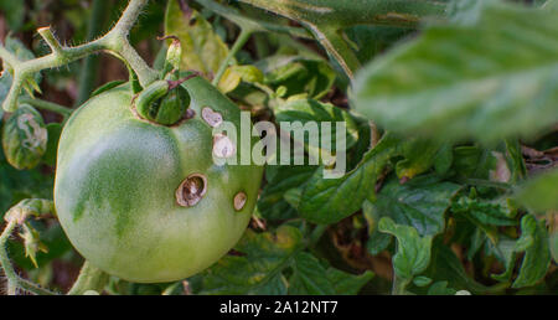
Input: How much jaw opening does the green tomato at pixel x=151, y=186 require in inches?
Output: It measures about 2.8 in.
Input: what is distance between the green tomato at pixel x=151, y=186 and the hole in tomato at pixel x=191, y=190
Give it in inches.
Output: ~0.6 in
Input: How far away does the hole in tomato at pixel x=191, y=190 sit from the point where this was shot in inches?
Output: Around 11.7 in.
